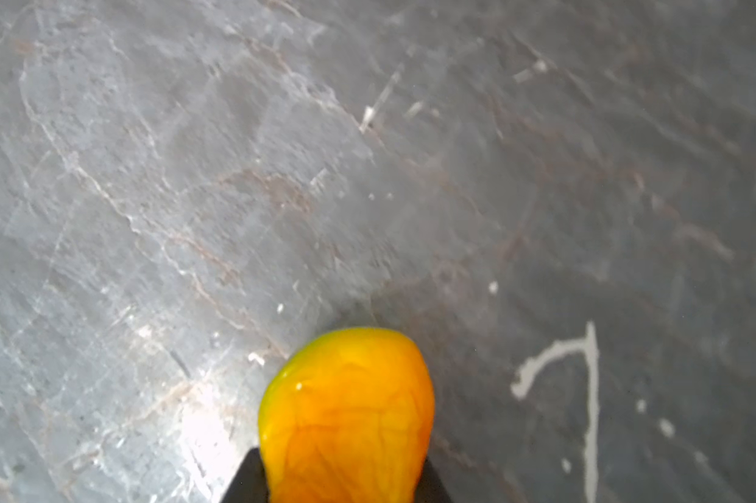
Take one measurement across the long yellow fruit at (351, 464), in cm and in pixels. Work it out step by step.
Physical size ≈ 3.0 cm
Edges: (264, 464), (423, 464)
Size in pixels = 423 - 264 = 159 px
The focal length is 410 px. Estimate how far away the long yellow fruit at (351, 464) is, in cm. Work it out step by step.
Distance = focal length · physical size / size in pixels = 410 · 3.0 / 159 = 7.7 cm
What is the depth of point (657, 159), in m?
0.100
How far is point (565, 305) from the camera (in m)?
0.101
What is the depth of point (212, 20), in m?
0.115
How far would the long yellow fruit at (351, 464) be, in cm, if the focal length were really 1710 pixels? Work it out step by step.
Distance = focal length · physical size / size in pixels = 1710 · 3.0 / 159 = 32.3 cm
